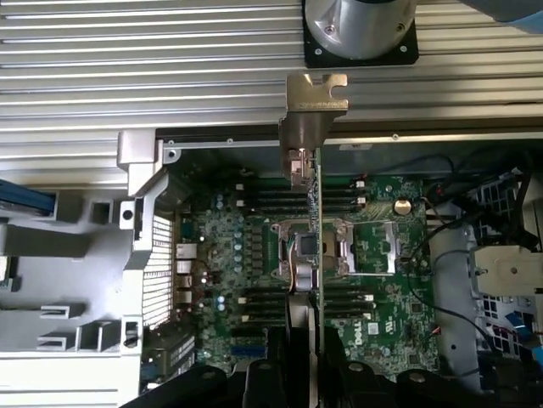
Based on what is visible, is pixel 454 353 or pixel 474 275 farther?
pixel 454 353

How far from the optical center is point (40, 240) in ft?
1.138

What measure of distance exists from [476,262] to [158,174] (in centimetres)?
31.2

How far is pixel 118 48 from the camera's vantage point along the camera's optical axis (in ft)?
1.601

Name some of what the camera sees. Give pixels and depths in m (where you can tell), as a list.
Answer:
- gpu (320, 256)
- motherboard (373, 256): 0.408 m

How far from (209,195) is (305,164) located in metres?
0.292

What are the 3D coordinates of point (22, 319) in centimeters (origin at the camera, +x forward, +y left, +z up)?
(42.1, 31.7, -14.2)

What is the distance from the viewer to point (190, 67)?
0.479m

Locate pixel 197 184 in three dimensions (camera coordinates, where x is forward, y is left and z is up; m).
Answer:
(0.428, 0.094, 0.031)

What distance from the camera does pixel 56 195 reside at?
0.408 m

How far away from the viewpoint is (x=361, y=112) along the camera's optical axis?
46.0cm

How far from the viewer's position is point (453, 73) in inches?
18.24

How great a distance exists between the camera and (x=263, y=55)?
1.575 ft

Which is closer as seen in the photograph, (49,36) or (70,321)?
(70,321)

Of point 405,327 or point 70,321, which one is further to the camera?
point 70,321

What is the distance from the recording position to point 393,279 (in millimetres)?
403

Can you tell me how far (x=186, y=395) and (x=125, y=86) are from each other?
486mm

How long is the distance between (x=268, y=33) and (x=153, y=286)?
386mm
